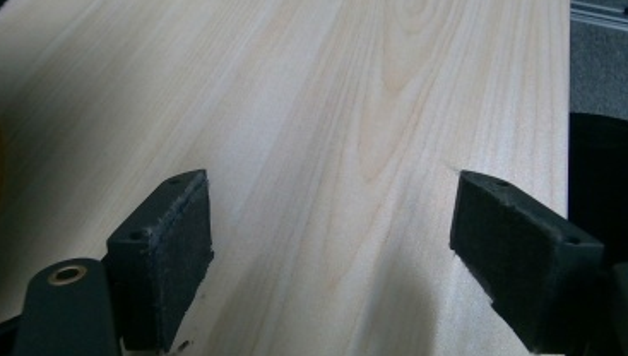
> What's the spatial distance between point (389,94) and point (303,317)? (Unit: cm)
The segment joining point (389,94) and point (303,317) has a length of 9.5 centimetres.
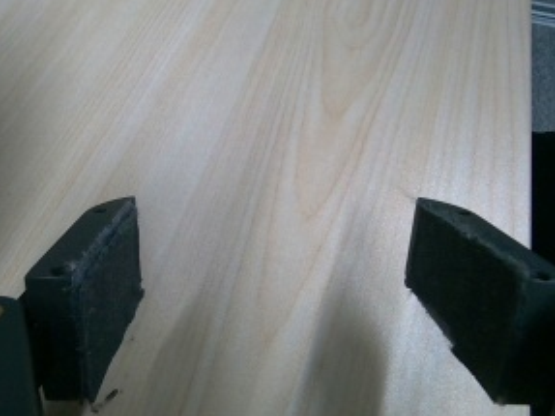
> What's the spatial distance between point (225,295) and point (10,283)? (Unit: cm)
The segment joining point (225,295) and point (10,283) has a length of 6.7 centimetres.
